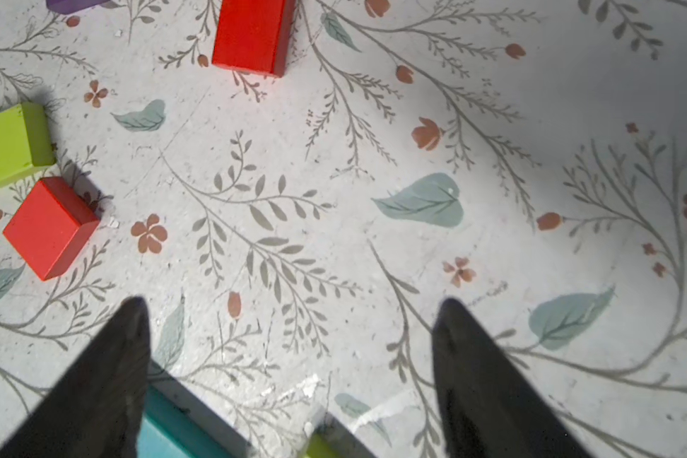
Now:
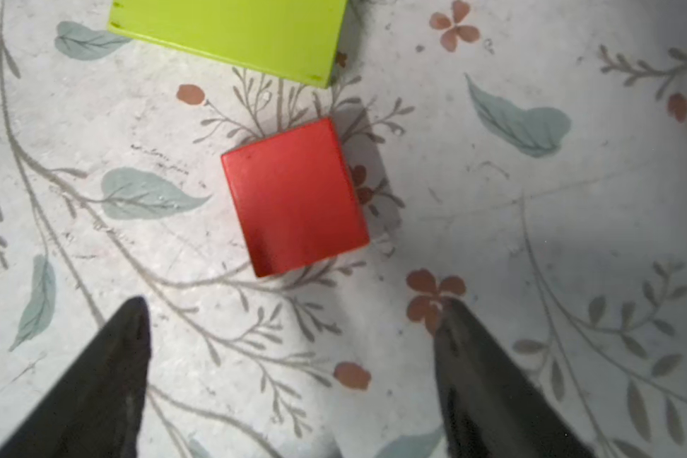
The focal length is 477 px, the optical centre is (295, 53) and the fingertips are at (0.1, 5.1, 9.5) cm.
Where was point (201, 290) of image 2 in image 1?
[42, 315]
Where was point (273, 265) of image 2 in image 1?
[56, 274]
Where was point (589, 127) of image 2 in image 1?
[172, 97]
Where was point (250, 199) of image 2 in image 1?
[27, 247]
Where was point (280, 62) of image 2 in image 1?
[9, 168]
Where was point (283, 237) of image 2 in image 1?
[53, 255]
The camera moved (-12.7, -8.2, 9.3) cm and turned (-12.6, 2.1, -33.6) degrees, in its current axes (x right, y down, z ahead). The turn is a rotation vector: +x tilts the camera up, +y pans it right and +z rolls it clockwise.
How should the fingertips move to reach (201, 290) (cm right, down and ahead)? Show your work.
Match in image 1: (42, 315)
Lens distortion: small
Corrected for the turn = (42, 315) rotated by (12.6, -2.1, 33.6) degrees = (-37, 25)
Disparity in y = 25 − 290 = -265 px
Pixels from centre = 25 − 53 = -28 px
Depth = (focal length × move down − pixels from centre × move ahead) ÷ disparity = (477 × (-8.2) − (-28) × 9.3) ÷ (-265) = (-3911.4 − (-260.4)) ÷ (-265) = -3651 ÷ (-265) = 13.8 cm
Right of the camera ≈ -2.7 cm
Down from the camera ≈ 6.4 cm
From the fingertips = (right, down, depth) − fingertips = (-2.7, 6.4, 13.8) − (0.1, 5.1, 9.5) = (-2.8, 1.3, 4.3) cm
Between the fingers? no
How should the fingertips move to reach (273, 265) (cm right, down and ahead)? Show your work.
Match in image 1: (56, 274)
Lens distortion: small
Corrected for the turn = (56, 274) rotated by (12.6, -2.1, 33.6) degrees = (-7, 0)
Disparity in x = -7 − 273 = -280 px
Pixels from centre = -7 − 295 = -302 px
Depth = (focal length × move right − pixels from centre × move ahead) ÷ disparity = (477 × (-12.7) − (-302) × 9.3) ÷ (-280) = (-6057.9 − (-2808.6)) ÷ (-280) = -3249.3 ÷ (-280) = 11.6 cm
Right of the camera ≈ -0.5 cm
Down from the camera ≈ 4.8 cm
From the fingertips = (right, down, depth) − fingertips = (-0.5, 4.8, 11.6) − (0.1, 5.1, 9.5) = (-0.6, -0.3, 2.1) cm
Between the fingers? no
